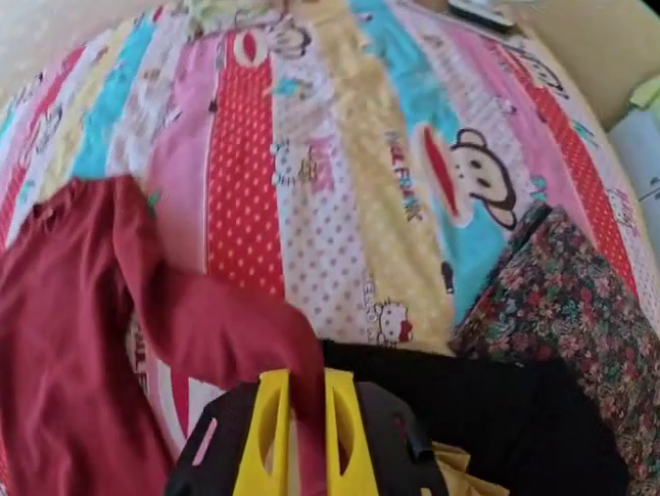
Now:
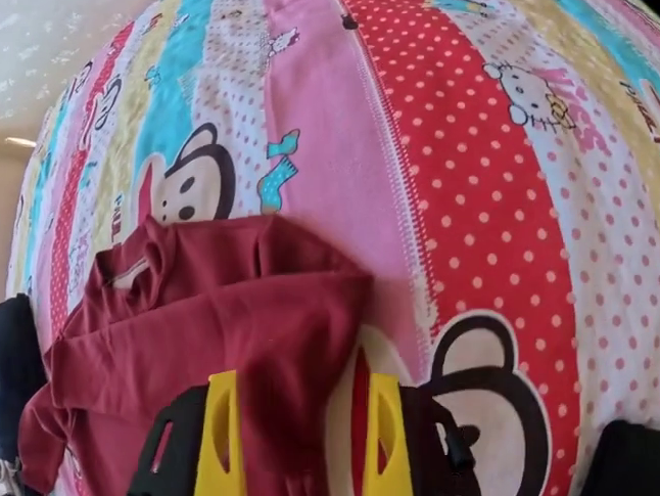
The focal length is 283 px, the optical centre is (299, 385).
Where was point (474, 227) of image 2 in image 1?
[234, 246]
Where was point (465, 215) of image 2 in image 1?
[230, 240]
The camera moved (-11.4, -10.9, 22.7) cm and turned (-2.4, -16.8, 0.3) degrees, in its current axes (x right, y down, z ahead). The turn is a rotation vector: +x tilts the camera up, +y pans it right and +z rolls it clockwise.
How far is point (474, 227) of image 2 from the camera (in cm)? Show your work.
In image 1: (234, 246)
Lens distortion: too large to triangulate
Estimated depth ≈ 16.6 cm
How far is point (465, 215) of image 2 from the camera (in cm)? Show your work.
In image 1: (230, 240)
Lens distortion: too large to triangulate
Estimated depth ≈ 16.7 cm
